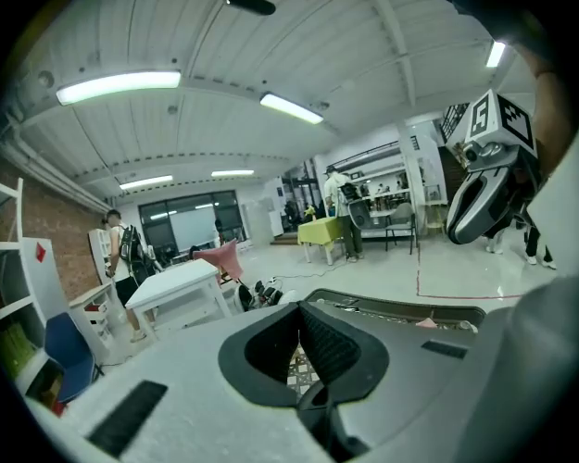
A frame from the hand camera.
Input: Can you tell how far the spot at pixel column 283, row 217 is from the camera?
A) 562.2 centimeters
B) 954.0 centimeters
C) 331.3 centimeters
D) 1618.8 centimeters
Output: A
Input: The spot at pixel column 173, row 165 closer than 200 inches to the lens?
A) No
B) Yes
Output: B
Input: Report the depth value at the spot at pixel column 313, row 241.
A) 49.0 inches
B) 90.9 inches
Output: B
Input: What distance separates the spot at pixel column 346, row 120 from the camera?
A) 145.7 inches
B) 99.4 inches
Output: B
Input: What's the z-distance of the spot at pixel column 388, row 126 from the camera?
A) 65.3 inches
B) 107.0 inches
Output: B
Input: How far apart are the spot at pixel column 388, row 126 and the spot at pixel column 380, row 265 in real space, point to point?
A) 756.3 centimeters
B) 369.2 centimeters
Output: B
